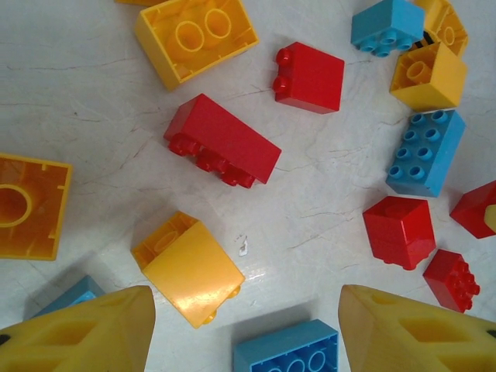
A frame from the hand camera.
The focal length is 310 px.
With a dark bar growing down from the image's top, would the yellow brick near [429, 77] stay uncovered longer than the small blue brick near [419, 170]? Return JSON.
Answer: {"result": "no"}
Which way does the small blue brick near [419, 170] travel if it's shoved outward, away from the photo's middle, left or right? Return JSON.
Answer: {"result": "right"}
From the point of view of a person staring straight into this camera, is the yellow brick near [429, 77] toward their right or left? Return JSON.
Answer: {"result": "left"}
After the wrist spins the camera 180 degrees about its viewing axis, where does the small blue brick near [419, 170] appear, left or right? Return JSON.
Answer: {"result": "left"}
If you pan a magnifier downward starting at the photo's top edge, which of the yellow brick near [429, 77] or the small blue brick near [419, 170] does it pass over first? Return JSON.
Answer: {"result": "the yellow brick"}
